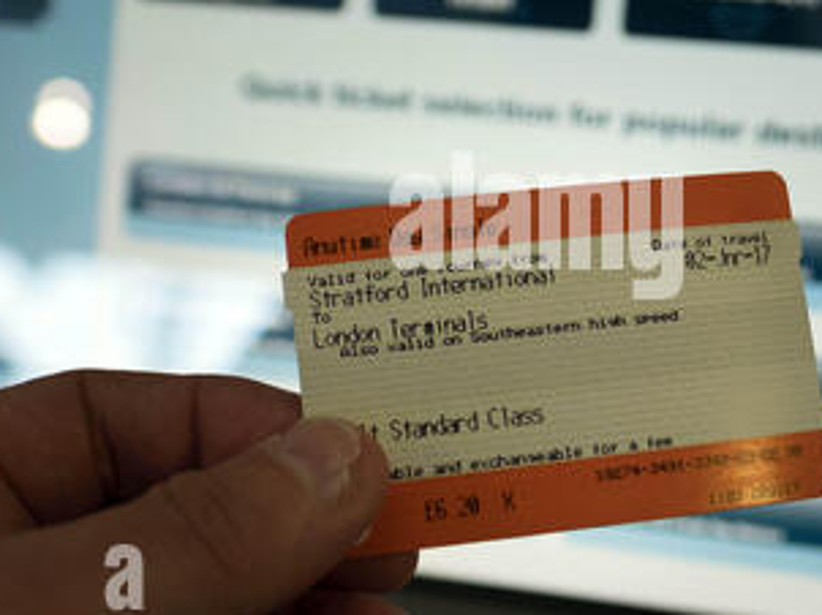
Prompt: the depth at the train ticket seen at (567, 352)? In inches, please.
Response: 9in

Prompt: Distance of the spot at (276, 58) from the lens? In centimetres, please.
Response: 34cm

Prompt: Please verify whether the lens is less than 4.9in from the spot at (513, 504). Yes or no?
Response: no

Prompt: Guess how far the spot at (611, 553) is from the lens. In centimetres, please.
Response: 33cm

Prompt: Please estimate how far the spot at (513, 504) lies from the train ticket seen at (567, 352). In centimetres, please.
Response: 3cm

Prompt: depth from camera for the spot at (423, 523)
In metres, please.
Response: 0.23m

